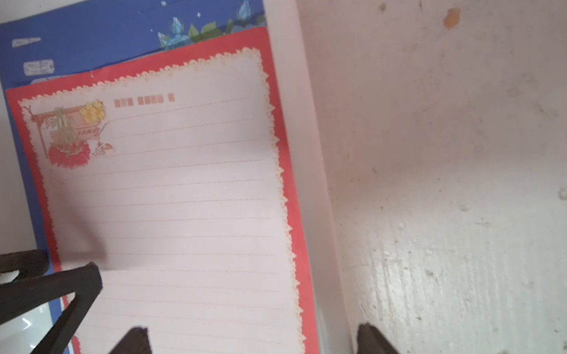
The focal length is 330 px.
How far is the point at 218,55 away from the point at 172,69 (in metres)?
0.026

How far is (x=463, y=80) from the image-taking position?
13.9 centimetres

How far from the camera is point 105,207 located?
0.622 ft

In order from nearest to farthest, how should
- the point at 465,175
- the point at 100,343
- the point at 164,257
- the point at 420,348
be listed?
1. the point at 465,175
2. the point at 420,348
3. the point at 164,257
4. the point at 100,343

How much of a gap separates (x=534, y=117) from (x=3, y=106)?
0.273 m

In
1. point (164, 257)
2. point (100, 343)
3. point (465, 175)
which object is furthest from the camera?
point (100, 343)

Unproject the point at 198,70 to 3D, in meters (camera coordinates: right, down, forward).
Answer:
(-0.043, -0.049, 0.157)

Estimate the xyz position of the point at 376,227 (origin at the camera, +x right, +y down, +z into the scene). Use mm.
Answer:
(42, 22, 159)

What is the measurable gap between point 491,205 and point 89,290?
0.207 m

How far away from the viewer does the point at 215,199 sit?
17.3 cm

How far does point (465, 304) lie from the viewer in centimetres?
15.7

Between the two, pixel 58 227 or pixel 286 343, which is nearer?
pixel 286 343

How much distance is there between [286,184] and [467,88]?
3.36 inches

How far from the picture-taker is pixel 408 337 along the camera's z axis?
167mm

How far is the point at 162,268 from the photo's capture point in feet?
0.626

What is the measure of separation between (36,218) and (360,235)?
20.1 cm

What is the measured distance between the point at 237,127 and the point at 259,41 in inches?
1.54

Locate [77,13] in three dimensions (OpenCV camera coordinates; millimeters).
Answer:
(-110, -82, 163)

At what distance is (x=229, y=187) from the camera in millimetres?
169

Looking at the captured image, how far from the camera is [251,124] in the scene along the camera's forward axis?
0.519 ft

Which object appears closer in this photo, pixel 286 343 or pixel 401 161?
pixel 401 161

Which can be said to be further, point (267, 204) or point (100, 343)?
point (100, 343)

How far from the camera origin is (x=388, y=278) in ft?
0.534
